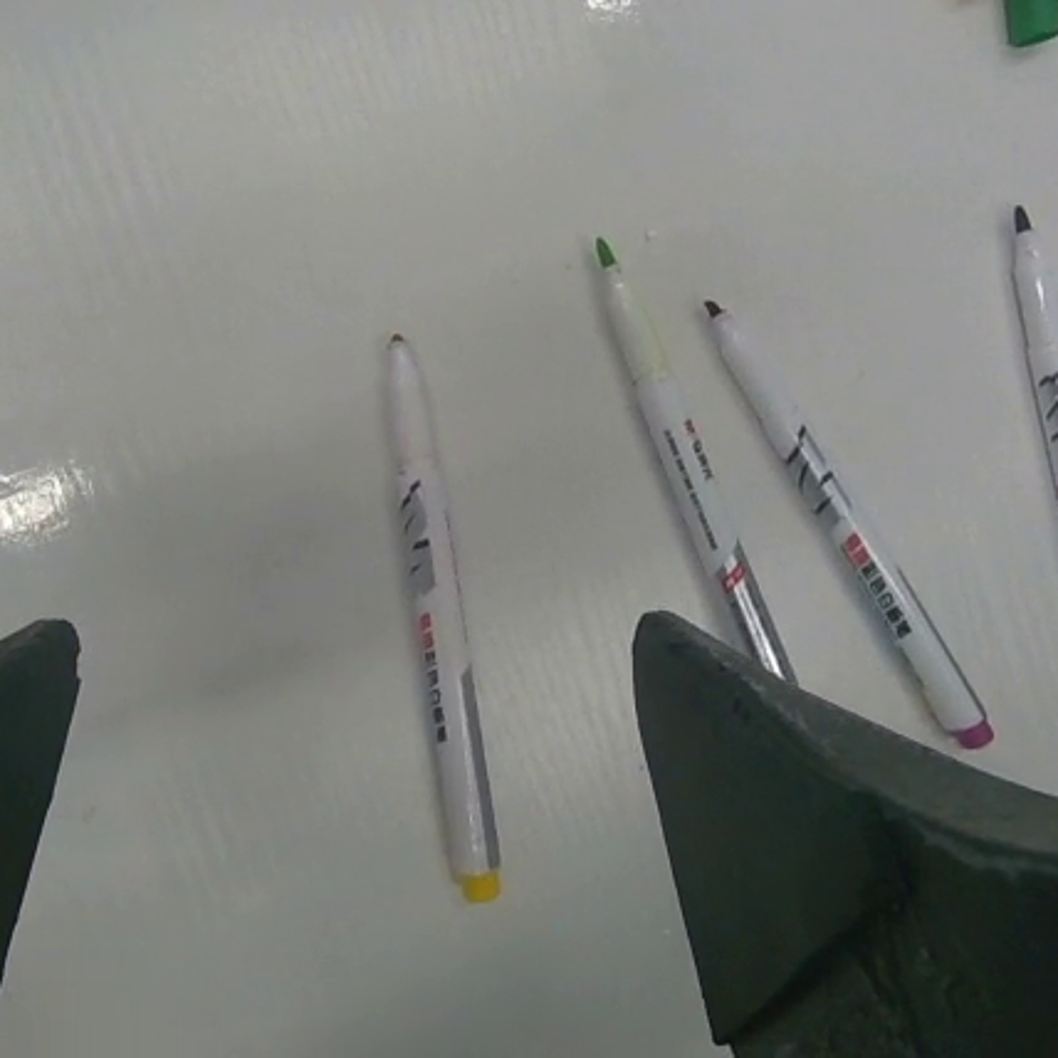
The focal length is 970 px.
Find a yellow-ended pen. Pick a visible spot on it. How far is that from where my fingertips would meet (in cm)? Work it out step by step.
Where the fingertips would meet: pixel (352, 635), depth ~ 14.8 cm
Yellow-ended pen: pixel (436, 616), depth ~ 22.0 cm
Ahead = object depth - fingertip depth = 22.0 - 14.8 = 7.2 cm
Right of the fingertips ~ 1.5 cm
Down from the fingertips ~ 0.8 cm
Distance = sqrt(ahead**2 + right**2 + down**2) = sqrt(7.2**2 + 1.5**2 + 0.8**2) = 7.4 cm
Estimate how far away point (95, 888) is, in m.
0.210
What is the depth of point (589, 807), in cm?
22.9
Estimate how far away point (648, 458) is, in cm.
23.1
